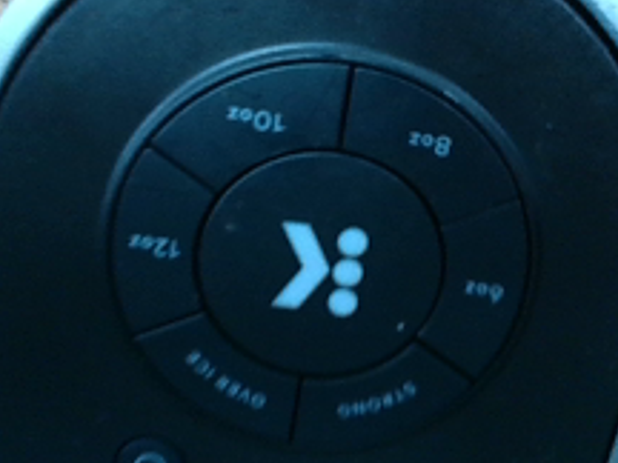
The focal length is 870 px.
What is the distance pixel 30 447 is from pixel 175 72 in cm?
7.2

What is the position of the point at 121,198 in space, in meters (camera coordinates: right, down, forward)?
(-0.029, -0.005, 0.135)

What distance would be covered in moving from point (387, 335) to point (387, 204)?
23 millimetres

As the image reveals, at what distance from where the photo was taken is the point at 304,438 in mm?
150

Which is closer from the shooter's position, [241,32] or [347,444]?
[241,32]

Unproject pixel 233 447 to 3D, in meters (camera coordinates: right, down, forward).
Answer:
(-0.013, 0.037, 0.152)

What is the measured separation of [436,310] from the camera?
14.0cm

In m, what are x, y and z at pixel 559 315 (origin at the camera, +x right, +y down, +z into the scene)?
(0.040, 0.014, 0.141)

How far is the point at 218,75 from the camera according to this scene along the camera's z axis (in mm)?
128

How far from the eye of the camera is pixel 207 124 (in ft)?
0.427

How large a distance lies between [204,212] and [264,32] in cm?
2.9

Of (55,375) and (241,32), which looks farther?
(55,375)

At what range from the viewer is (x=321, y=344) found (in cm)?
14.2

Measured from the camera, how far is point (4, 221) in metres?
0.138

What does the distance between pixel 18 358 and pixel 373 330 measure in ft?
0.194

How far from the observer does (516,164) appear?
13.1 cm

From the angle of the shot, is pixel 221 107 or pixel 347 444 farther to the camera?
pixel 347 444

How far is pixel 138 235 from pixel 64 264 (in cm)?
1.4

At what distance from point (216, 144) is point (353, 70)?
23 mm

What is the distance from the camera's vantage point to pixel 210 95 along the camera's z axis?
0.422 feet

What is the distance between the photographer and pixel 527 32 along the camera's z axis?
4.89 inches
